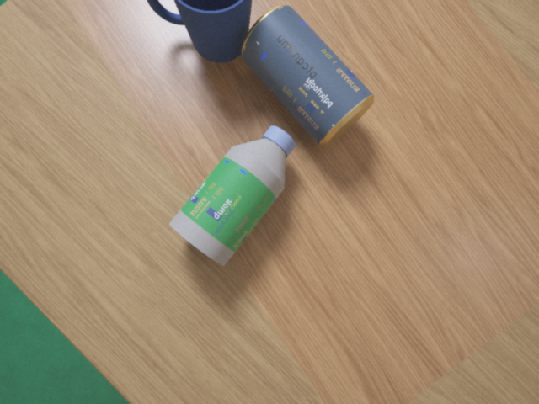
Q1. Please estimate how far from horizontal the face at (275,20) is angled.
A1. 1°

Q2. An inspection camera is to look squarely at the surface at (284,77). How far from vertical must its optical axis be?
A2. 50°

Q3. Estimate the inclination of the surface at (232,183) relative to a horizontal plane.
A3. 9°

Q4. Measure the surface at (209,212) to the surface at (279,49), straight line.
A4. 155 millimetres

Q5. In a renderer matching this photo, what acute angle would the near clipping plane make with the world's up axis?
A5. 81°

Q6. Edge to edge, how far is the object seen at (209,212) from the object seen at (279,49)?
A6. 19 millimetres

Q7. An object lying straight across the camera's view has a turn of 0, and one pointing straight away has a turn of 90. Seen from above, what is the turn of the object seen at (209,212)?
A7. 53°

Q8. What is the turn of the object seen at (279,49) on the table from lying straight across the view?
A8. 49°

